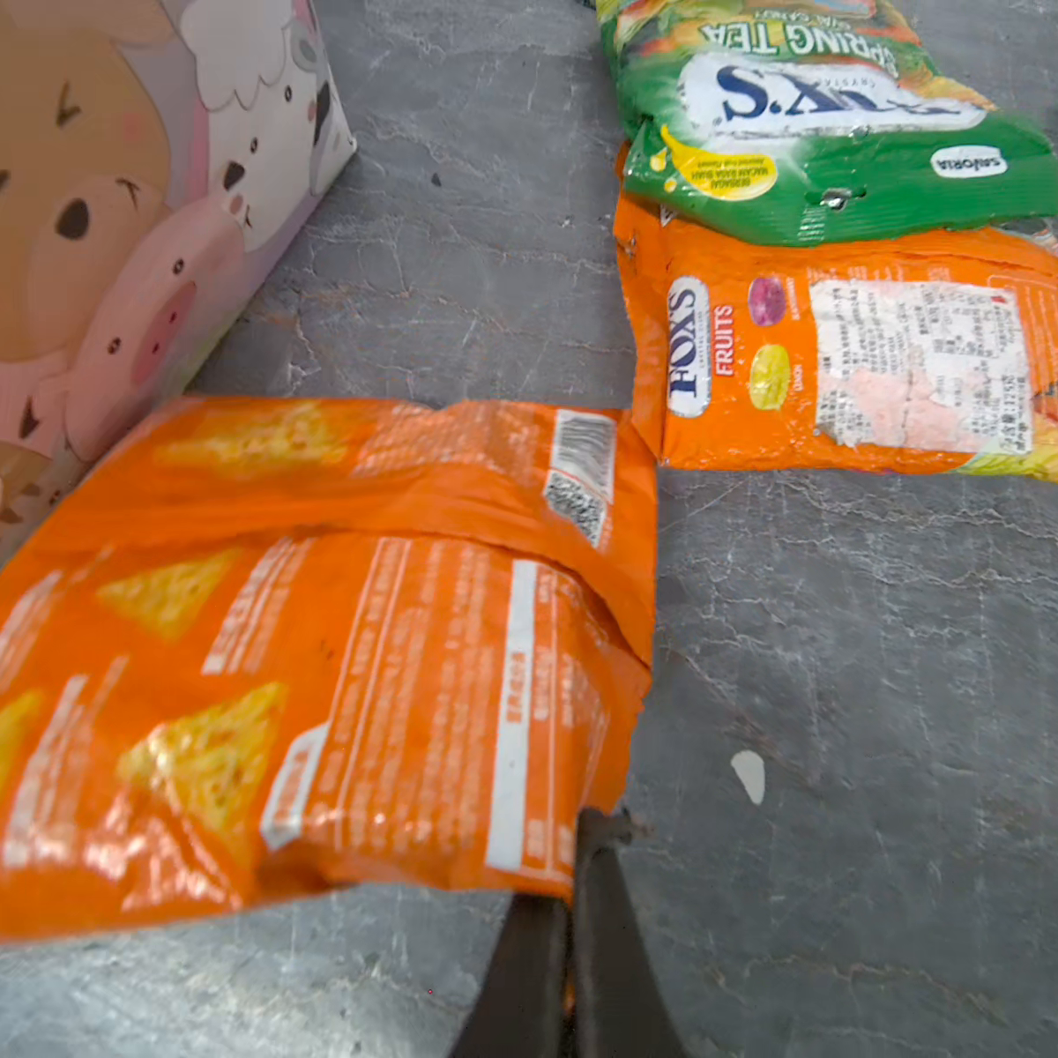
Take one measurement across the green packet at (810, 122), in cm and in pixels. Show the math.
Actual span ≈ 12.8 cm
Edge pixels: (624, 122), (1031, 122)
Apparent span = 1031 − 624 = 407 px
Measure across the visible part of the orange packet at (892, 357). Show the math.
Actual span ≈ 6.9 cm
Edge pixels: (885, 471), (901, 238)
Apparent span = √((901 − 885)² + (471 − 238)²) = 234 px
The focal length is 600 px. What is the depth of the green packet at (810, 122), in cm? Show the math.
Depth = focal length × actual span / apparent span = 600 × 12.8 / 407 = 18.9 cm
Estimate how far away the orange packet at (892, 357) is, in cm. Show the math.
Depth = focal length × actual span / apparent span = 600 × 6.9 / 234 = 17.7 cm
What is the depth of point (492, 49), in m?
0.246
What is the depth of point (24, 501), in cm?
12.7
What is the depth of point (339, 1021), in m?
0.137
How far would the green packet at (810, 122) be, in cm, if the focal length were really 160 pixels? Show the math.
Depth = focal length × actual span / apparent span = 160 × 12.8 / 407 = 5.0 cm
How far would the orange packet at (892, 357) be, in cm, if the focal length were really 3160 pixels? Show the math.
Depth = focal length × actual span / apparent span = 3160 × 6.9 / 234 = 93.2 cm
